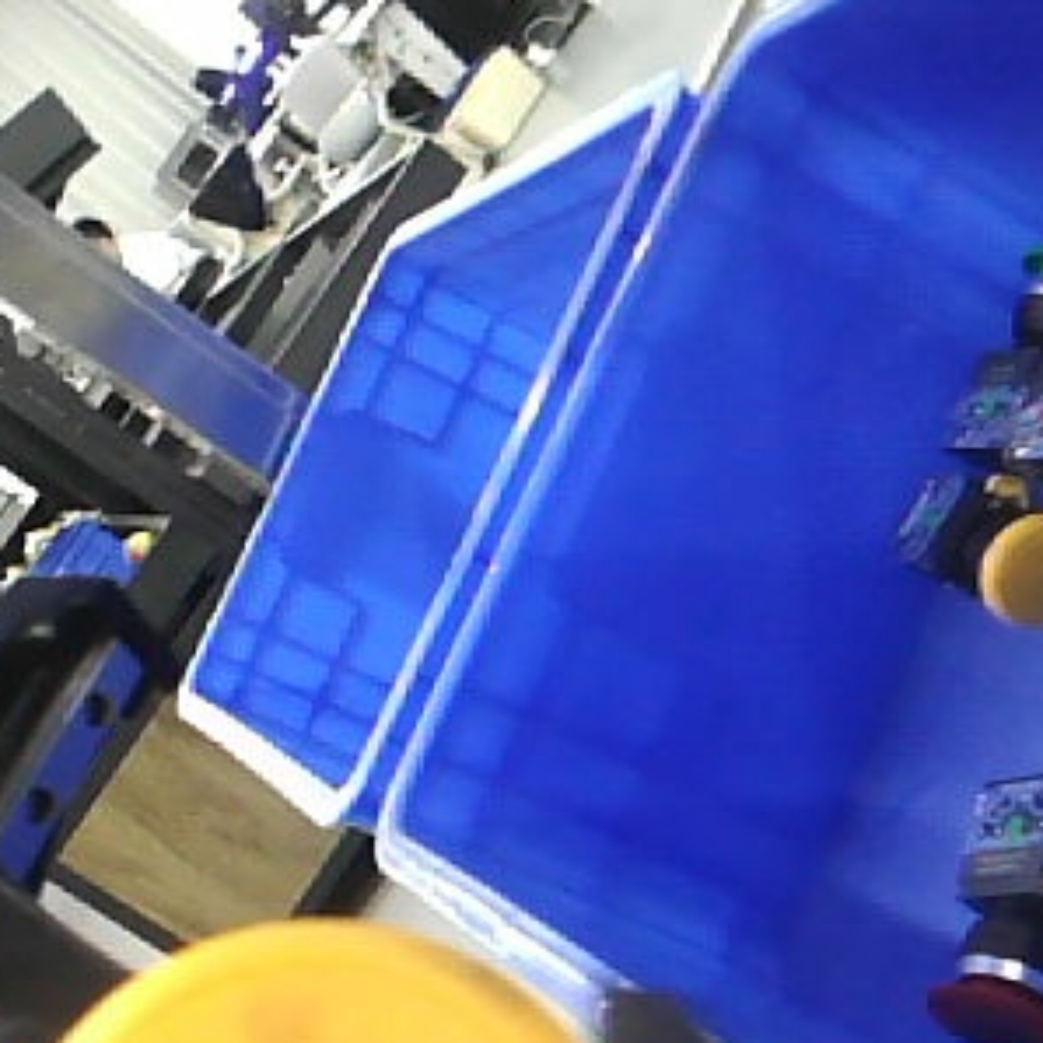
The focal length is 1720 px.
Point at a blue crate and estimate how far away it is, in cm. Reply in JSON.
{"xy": [334, 628], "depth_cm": 107.4}
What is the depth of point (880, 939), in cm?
58.2
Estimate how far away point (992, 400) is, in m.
0.607
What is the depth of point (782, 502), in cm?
62.1
